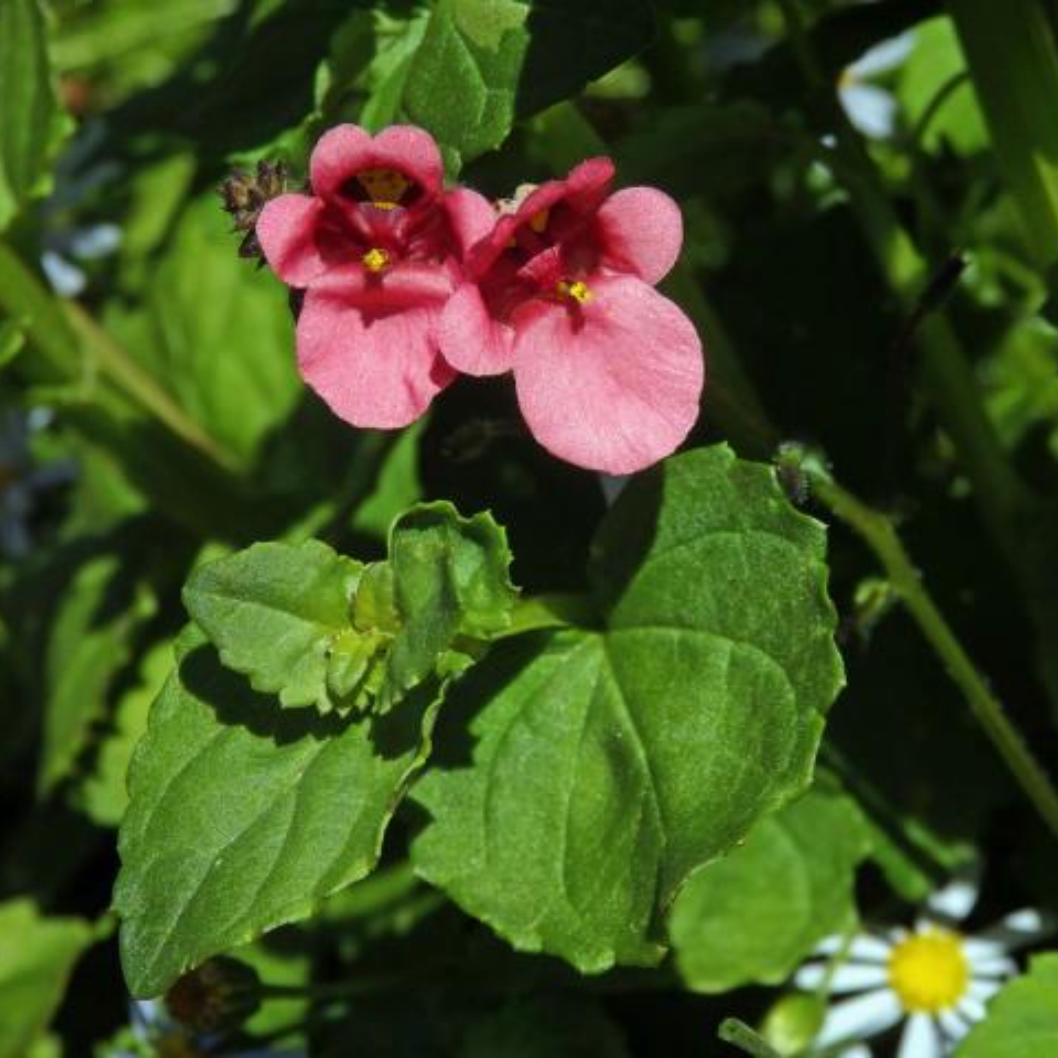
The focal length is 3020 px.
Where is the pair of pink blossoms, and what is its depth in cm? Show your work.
Location: (486, 298)
Endpoints: (261, 219), (702, 369)
Apparent size = sqrt((702 - 261)^2 + (369 - 219)^2) = 466 px
Physical size: about 3.0 cm
Distance = focal length * physical size / apparent size = 3020 * 3.0 / 466 = 19.4 cm
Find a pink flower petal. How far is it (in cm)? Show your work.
Location: (609, 375)
Endpoints: (543, 300), (668, 452)
Apparent size = sqrt((668 - 543)^2 + (452 - 300)^2) = 197 px
Physical size: about 1.3 cm
Distance = focal length * physical size / apparent size = 3020 * 1.3 / 197 = 19.9 cm
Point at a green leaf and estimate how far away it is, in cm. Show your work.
Location: (640, 717)
Endpoints: (499, 929), (785, 501)
Apparent size = sqrt((785 - 499)^2 + (929 - 501)^2) = 515 px
Physical size: about 3.6 cm
Distance = focal length * physical size / apparent size = 3020 * 3.6 / 515 = 21.1 cm
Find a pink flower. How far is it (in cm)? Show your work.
Location: (583, 320)
Endpoints: (543, 184), (631, 472)
Apparent size = sqrt((631 - 543)^2 + (472 - 184)^2) = 301 px
Physical size: about 1.9 cm
Distance = focal length * physical size / apparent size = 3020 * 1.9 / 301 = 19.1 cm
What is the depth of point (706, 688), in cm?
20.8
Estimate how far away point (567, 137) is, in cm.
22.9
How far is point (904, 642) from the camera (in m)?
0.263
